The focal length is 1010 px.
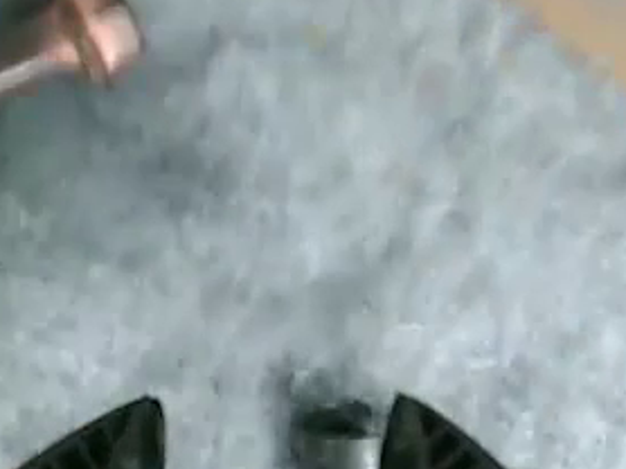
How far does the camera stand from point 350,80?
0.544 feet

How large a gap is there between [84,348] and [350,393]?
0.045 metres

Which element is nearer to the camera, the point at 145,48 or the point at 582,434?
the point at 145,48

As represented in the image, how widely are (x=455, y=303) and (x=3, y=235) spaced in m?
0.075

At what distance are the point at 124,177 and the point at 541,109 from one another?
0.231 ft

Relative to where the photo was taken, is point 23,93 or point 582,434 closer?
point 23,93

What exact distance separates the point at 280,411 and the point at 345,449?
13 millimetres

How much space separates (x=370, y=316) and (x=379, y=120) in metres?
0.032

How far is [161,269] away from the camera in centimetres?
16.2

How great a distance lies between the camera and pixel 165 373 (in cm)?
16.4

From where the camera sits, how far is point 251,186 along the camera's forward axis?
0.164 meters

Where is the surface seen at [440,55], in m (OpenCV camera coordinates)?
(0.021, -0.029, 0.169)

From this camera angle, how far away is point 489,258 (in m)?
0.173

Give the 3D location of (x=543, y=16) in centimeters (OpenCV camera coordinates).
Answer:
(3.7, -3.5, 16.7)

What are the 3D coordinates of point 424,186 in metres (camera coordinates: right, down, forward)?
(0.018, -0.008, 0.170)

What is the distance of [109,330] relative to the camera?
0.529ft

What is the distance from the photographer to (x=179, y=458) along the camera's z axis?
166mm

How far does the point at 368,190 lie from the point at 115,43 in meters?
0.048

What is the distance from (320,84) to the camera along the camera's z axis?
16.5 cm

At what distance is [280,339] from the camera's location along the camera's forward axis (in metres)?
0.167
